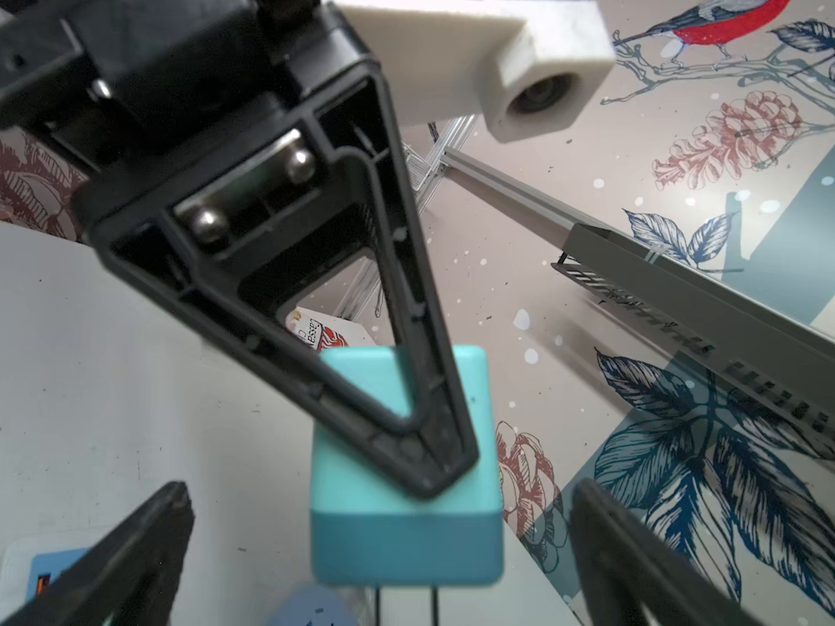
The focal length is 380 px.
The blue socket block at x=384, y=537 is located 16 mm from the end effector's fingertips.
